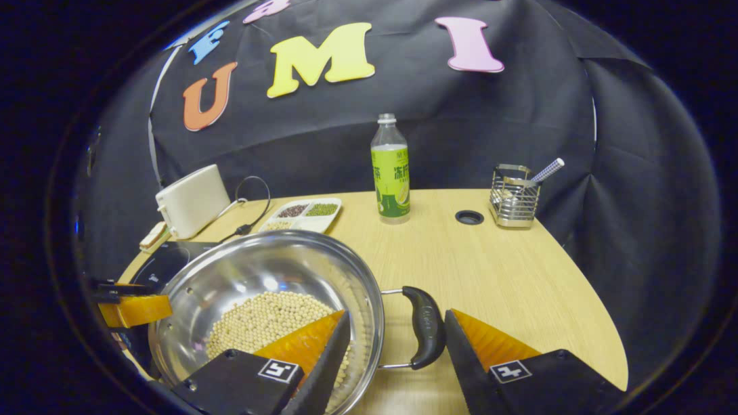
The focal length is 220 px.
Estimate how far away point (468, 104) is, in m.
0.50
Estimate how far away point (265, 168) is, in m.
0.62
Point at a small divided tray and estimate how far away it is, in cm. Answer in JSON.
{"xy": [317, 221], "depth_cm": 40.1}
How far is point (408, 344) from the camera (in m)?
0.19
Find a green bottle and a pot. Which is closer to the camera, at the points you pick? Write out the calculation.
Green bottle: pixel (389, 150), depth ≈ 32.6 cm
Pot: pixel (290, 260), depth ≈ 24.6 cm
Comparison: 24.6 < 32.6
Answer: pot
